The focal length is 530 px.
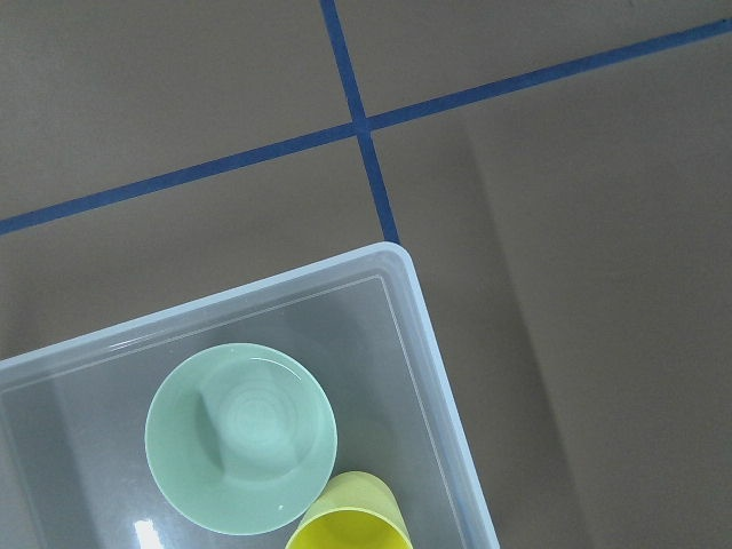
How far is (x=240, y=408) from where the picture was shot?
372 millimetres

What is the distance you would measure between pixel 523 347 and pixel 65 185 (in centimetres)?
34.3

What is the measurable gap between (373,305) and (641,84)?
24.2 cm

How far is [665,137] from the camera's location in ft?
1.213

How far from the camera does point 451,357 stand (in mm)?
374

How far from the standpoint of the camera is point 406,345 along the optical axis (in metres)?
0.374

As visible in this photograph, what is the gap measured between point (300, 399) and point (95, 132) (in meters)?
0.238

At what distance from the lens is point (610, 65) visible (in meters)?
0.370

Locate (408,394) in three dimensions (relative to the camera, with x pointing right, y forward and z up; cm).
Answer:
(3.0, 37.5, -8.2)

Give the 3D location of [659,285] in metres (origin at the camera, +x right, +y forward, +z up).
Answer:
(0.204, 0.371, -0.005)

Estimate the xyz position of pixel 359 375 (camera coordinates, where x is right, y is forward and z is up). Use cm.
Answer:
(-0.5, 37.6, -6.9)

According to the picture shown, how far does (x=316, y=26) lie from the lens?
37.3cm

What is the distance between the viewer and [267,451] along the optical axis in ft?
1.228

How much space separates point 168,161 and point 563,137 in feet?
0.911

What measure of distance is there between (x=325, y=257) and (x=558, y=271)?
0.537 ft

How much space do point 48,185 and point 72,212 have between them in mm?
26

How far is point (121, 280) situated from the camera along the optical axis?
378mm

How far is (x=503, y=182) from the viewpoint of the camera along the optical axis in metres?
0.372
